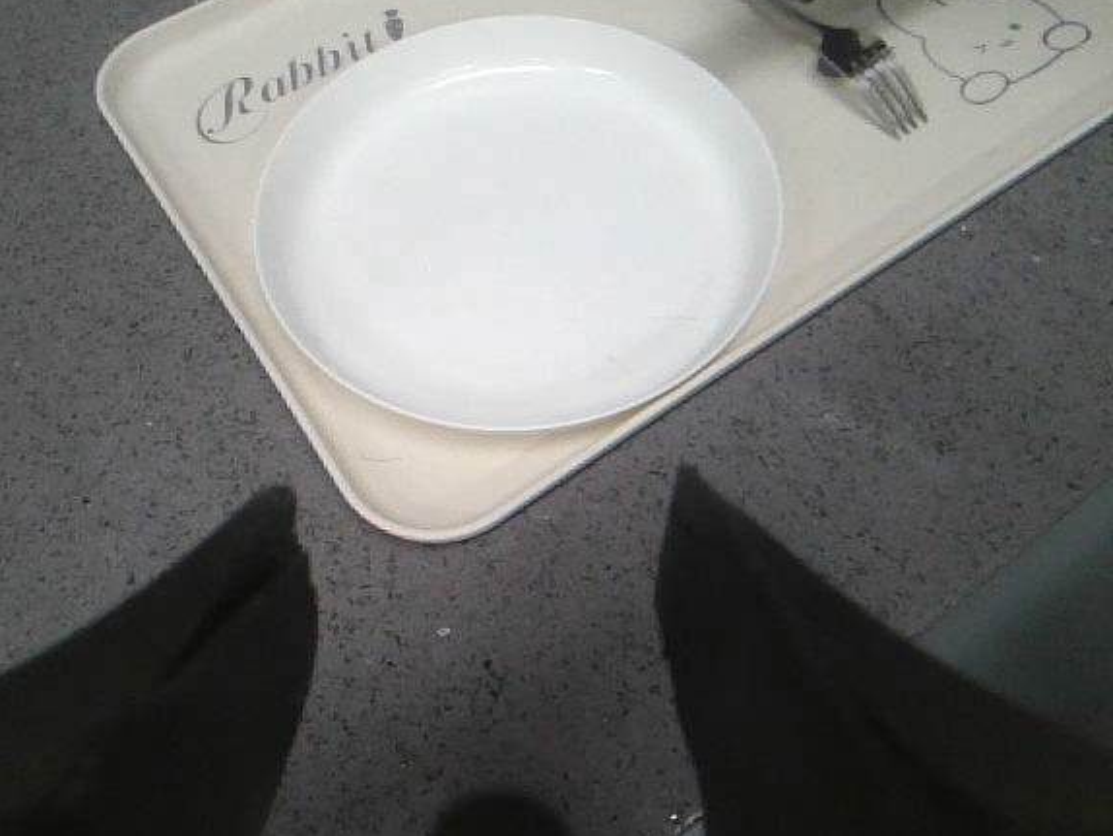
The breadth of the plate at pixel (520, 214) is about 7.2 in.
